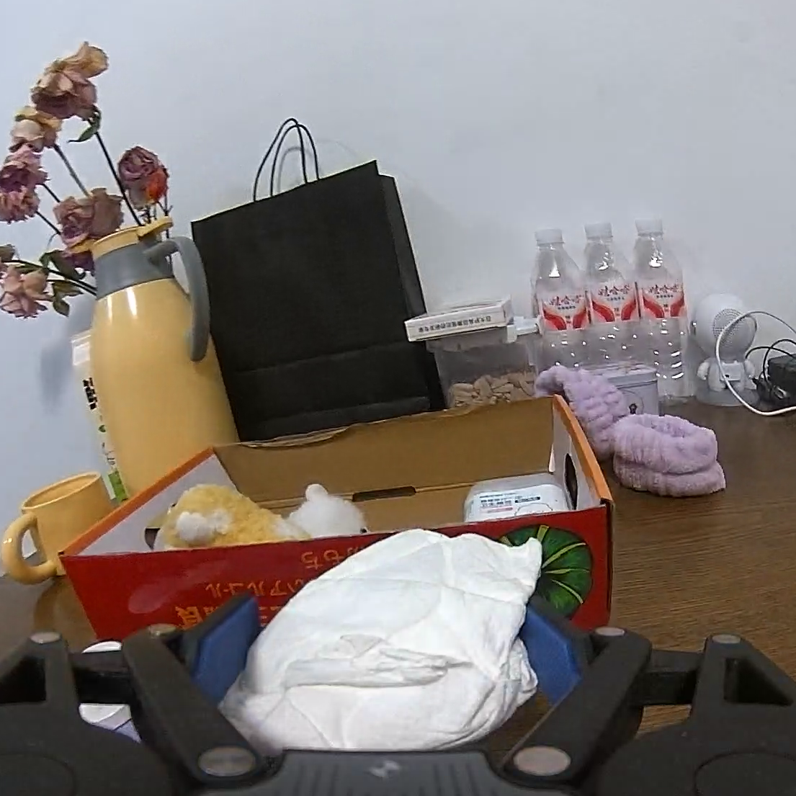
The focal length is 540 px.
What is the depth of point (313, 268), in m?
0.552
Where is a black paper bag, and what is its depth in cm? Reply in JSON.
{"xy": [312, 274], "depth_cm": 55.5}
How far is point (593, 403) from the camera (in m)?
0.431
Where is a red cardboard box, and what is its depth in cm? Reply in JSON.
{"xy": [412, 469], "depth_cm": 46.6}
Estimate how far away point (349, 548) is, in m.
0.246
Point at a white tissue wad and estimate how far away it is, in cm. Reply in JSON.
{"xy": [400, 648], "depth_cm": 11.0}
